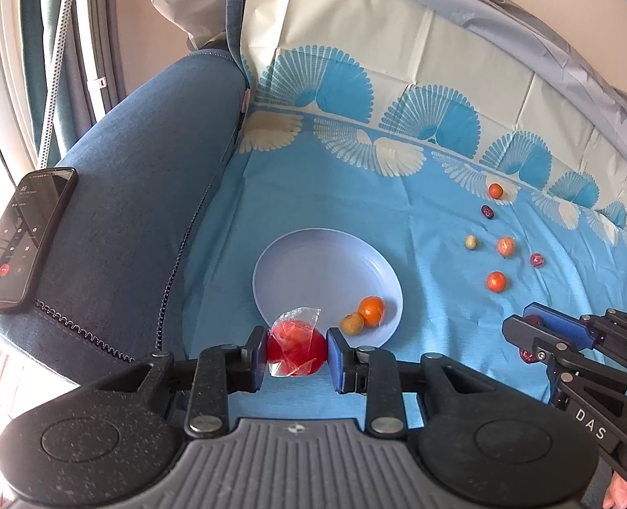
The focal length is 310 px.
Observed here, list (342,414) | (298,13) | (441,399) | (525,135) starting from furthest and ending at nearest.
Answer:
(525,135) → (298,13) → (342,414) → (441,399)

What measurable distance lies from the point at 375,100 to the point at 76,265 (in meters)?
0.66

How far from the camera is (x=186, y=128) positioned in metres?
0.38

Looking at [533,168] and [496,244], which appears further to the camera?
[533,168]

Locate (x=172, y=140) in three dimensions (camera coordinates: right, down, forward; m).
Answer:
(-0.180, -0.148, 0.350)

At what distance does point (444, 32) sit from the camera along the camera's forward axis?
1.690 feet

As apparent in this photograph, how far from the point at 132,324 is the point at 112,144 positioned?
0.21 metres

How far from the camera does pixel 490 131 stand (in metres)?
0.66

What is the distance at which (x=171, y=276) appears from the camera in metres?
0.33

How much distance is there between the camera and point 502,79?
1.867 feet

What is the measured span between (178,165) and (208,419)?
35.6 centimetres

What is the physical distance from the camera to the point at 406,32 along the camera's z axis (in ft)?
1.73

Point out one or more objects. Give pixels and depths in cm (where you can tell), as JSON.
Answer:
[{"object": "blue cloth", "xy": [432, 214], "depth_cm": 56.6}, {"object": "phone", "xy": [21, 235]}, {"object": "pale lilac plate", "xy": [307, 265], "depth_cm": 43.0}, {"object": "small tan fruit", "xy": [352, 323], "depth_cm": 36.4}, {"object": "dark date", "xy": [487, 211], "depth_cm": 59.3}]

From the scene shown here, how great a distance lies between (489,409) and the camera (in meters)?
0.06

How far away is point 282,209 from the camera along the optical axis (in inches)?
19.39

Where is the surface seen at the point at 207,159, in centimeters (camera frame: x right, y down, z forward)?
(-15.9, -14.5, 43.3)

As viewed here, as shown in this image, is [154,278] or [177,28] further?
[177,28]

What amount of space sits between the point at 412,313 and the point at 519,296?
0.25 meters
